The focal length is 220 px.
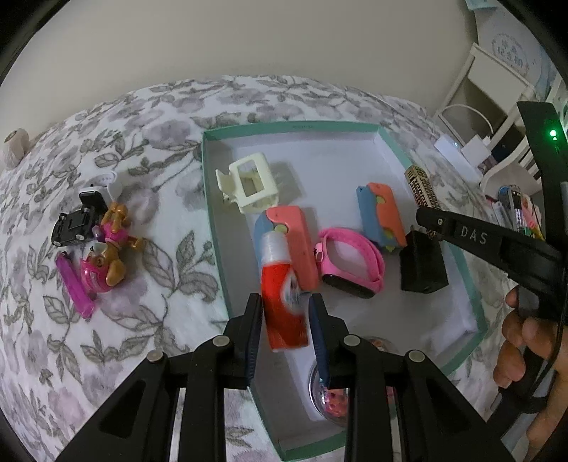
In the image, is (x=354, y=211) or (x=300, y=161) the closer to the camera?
(x=354, y=211)

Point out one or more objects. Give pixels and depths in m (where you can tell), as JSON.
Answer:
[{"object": "black toy car", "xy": [71, 227]}, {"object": "teal-rimmed tray", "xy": [209, 199], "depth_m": 0.167}]

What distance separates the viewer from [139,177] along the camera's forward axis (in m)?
0.198

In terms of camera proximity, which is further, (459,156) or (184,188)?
(459,156)

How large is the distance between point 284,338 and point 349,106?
0.375 metres

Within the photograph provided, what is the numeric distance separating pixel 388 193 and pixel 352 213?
0.044m

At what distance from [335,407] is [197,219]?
0.187 m

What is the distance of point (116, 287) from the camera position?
147 millimetres

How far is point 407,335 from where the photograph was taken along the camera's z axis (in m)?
0.161

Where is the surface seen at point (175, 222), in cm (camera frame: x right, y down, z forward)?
(-9.8, -2.0, 18.2)

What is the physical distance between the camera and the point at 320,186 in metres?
0.217

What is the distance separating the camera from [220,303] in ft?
0.521

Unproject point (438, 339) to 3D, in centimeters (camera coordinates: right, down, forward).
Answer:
(15.5, 9.4, 16.2)

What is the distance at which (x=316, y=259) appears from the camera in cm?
16.6

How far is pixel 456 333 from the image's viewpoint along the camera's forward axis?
166 mm

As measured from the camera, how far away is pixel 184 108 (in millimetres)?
261

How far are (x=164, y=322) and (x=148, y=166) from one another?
175mm

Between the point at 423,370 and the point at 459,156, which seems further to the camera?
the point at 459,156
